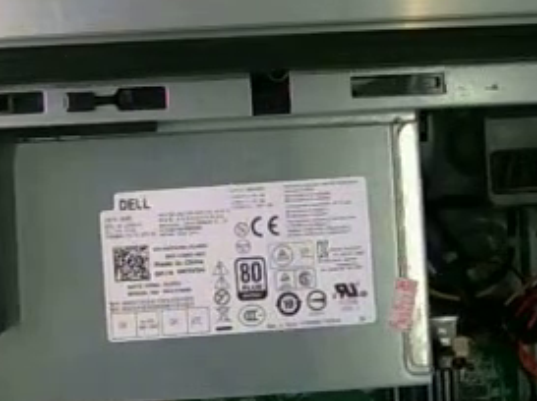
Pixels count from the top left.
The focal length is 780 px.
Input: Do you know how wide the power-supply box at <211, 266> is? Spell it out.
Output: Seven centimetres.
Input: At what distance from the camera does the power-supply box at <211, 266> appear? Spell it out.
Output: Twenty-two centimetres.
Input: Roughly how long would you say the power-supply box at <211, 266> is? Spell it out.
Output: Eleven centimetres.
